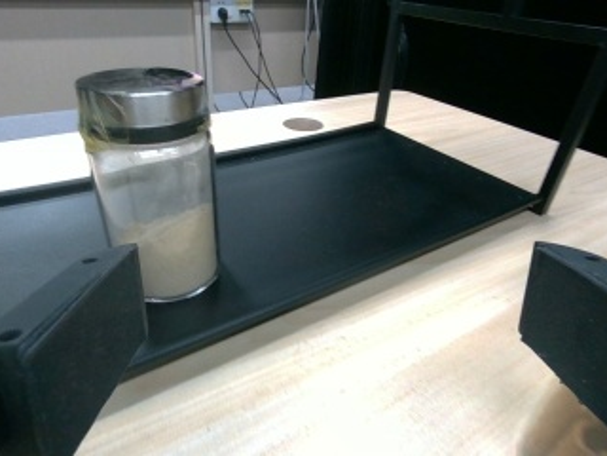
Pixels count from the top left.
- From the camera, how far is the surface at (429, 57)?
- I'd say 118.7 cm.
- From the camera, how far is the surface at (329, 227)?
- I'd say 31.1 cm.
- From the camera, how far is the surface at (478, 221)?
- I'd say 31.5 cm.
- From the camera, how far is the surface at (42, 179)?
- I'd say 37.4 cm.
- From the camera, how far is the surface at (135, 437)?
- I'd say 17.1 cm.
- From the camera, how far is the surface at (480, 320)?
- I'd say 24.4 cm.
